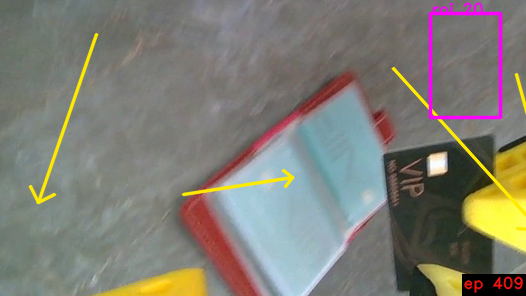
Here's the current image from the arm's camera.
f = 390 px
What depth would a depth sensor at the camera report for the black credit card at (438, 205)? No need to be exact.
191 mm
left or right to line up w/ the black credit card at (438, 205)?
right
